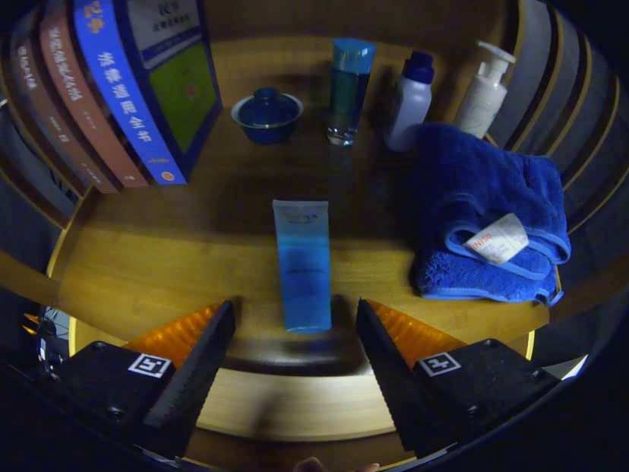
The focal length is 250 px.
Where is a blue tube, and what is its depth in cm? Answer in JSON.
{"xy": [300, 214], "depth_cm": 21.5}
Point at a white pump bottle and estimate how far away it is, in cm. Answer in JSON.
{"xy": [485, 91], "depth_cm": 17.8}
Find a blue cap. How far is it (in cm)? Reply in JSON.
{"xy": [354, 51], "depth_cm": 16.2}
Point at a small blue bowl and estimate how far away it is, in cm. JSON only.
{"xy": [266, 114], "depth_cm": 23.2}
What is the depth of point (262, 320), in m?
0.17
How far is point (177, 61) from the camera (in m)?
0.18
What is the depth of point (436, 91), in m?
0.27
